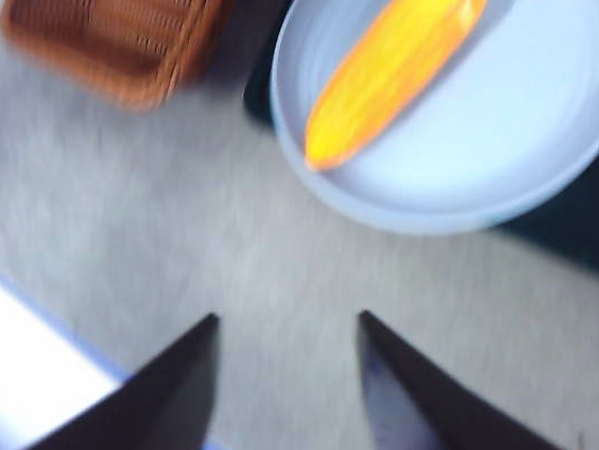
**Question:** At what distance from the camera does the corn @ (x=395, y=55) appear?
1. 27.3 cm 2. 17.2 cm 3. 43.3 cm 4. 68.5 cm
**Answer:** 1. 27.3 cm

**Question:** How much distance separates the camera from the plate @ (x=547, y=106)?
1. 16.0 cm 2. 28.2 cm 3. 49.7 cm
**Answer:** 2. 28.2 cm

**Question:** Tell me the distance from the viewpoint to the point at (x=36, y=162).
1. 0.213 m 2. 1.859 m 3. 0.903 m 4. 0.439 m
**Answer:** 4. 0.439 m

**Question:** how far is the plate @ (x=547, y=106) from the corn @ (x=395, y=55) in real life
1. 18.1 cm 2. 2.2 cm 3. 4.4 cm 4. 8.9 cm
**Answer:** 4. 8.9 cm

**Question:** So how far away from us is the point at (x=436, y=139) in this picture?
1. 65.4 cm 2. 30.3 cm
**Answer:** 2. 30.3 cm

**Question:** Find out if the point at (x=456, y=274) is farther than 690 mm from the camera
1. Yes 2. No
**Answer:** 2. No

